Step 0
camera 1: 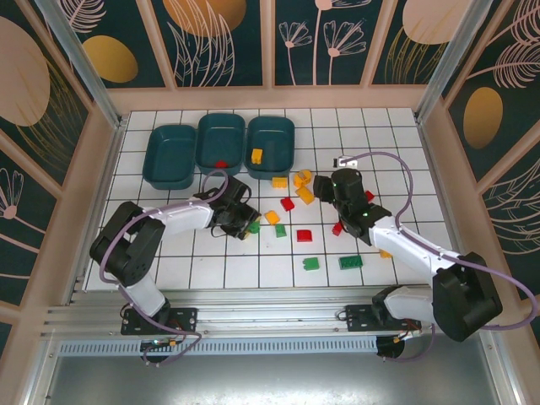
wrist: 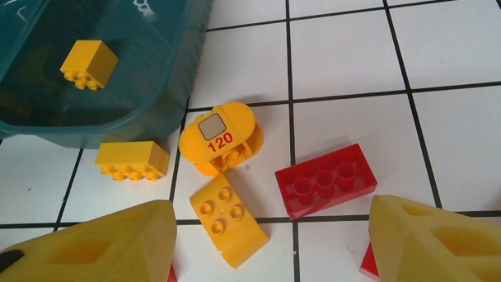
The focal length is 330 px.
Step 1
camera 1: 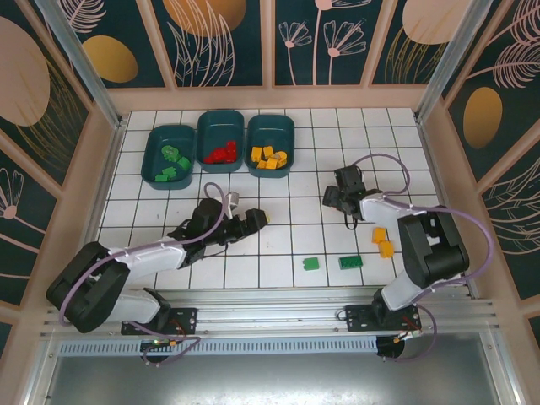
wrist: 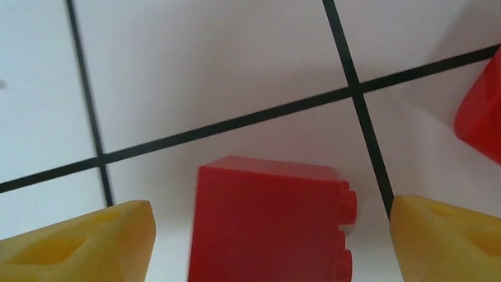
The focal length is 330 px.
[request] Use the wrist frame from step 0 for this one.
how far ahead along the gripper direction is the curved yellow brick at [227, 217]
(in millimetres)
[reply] 98
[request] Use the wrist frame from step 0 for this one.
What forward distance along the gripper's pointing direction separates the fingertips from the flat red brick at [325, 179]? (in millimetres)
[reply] 108
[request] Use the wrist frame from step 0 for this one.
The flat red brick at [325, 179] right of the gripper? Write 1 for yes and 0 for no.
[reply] 1
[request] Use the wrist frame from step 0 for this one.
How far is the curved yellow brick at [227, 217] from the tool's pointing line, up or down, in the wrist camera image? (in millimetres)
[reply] down: 105
